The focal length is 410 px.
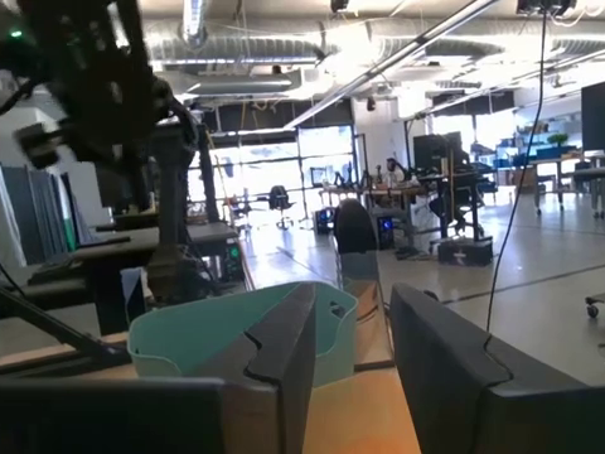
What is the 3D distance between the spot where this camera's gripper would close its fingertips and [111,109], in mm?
489

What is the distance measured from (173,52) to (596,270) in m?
4.396

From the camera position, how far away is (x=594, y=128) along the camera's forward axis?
2559 mm

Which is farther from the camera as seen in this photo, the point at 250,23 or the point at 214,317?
the point at 250,23

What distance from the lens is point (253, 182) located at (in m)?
5.465

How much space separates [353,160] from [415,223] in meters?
1.319

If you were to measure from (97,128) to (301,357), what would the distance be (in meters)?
0.508

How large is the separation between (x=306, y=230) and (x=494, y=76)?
3373mm

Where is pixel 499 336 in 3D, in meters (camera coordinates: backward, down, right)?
(-2.429, 0.668, 1.209)

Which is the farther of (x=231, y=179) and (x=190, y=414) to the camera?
(x=231, y=179)

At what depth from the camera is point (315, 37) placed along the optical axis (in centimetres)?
427.4

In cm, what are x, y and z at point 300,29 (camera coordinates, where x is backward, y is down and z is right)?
(-425.0, -205.9, -1.6)

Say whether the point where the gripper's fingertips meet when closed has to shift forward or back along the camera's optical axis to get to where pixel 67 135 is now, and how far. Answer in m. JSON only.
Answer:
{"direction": "forward", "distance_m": 0.379}

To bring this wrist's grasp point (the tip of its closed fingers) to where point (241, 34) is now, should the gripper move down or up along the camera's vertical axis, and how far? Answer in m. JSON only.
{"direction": "up", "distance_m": 1.963}

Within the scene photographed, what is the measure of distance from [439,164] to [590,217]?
2.624 metres

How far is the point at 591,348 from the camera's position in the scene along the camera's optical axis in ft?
7.016

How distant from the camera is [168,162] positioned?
73.3 centimetres

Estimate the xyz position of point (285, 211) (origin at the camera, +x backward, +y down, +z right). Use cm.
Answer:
(-544.4, -20.9, -22.0)

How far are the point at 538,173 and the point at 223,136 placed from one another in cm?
430.5

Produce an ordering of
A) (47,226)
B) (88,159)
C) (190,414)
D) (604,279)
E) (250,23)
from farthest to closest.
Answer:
1. (47,226)
2. (250,23)
3. (604,279)
4. (88,159)
5. (190,414)

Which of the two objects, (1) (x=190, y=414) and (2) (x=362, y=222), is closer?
(1) (x=190, y=414)

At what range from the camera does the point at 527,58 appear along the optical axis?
16.946ft

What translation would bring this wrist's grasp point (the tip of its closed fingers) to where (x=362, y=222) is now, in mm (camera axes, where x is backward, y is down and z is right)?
(-470, -25, 70)

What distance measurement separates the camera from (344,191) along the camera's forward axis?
5502 millimetres

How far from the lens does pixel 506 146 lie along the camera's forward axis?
5385 millimetres

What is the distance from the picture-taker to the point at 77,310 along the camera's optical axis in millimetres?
1136

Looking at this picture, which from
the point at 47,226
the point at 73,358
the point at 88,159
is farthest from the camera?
the point at 47,226
